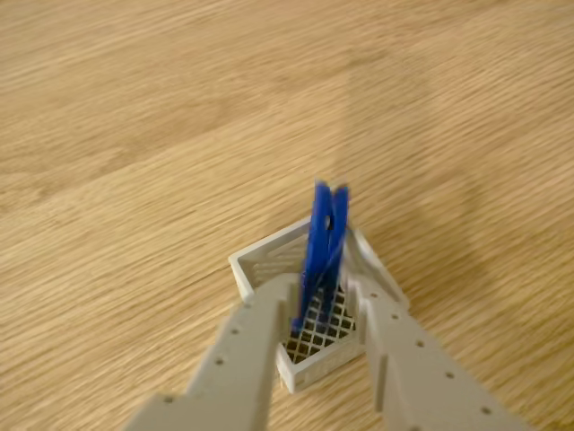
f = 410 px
Camera distance of point (x=327, y=113)? Answer in mm. Digits only. 199
I'm trying to figure out how much farther back point (x=334, y=50) is than point (x=70, y=381). Any idea? Answer in mm. Digits only. 91
which one is more distant point (x=170, y=126) or point (x=128, y=51) point (x=128, y=51)
